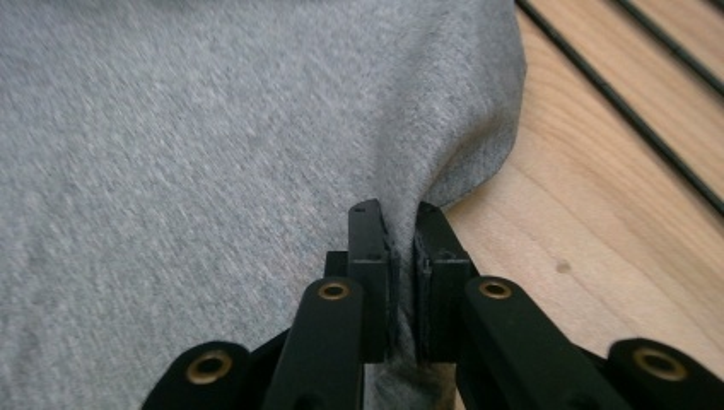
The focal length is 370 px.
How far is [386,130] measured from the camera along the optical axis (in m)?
0.10

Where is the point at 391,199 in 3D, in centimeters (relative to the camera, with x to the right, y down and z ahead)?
(0.8, -0.1, 9.3)

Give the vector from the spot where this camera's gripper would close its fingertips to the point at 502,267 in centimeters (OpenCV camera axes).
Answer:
(3.5, 1.3, 0.1)

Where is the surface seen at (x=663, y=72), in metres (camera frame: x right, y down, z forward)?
(0.111, -0.048, 0.135)

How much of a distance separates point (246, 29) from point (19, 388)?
136mm

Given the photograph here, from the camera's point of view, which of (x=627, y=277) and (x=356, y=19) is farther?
(x=356, y=19)

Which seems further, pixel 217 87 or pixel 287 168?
pixel 217 87

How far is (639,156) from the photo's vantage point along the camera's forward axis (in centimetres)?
12.4

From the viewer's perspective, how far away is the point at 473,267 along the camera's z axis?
76 mm

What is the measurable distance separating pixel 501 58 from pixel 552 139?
4.5cm

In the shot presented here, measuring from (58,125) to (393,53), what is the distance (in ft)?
0.40

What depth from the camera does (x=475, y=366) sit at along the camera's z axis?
0.07m

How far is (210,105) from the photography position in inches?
5.09

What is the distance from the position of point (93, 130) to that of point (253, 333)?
0.316 ft

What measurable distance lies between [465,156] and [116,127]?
4.62 inches

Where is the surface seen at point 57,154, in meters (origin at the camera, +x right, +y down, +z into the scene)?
(-0.102, -0.017, 0.124)

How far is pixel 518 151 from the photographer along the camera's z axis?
12.7cm

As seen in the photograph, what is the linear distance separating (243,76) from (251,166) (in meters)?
0.04

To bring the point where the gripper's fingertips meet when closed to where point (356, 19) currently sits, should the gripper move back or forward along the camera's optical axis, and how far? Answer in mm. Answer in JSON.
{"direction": "forward", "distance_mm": 33}

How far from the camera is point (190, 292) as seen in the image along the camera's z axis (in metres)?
0.10

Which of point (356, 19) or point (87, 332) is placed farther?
point (356, 19)

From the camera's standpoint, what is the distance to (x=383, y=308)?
75mm

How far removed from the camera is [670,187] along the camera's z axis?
119 mm

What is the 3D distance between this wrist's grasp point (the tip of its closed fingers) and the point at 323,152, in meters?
0.03

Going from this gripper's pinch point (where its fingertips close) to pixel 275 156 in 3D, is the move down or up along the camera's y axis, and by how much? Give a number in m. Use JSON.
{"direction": "up", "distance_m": 0.021}
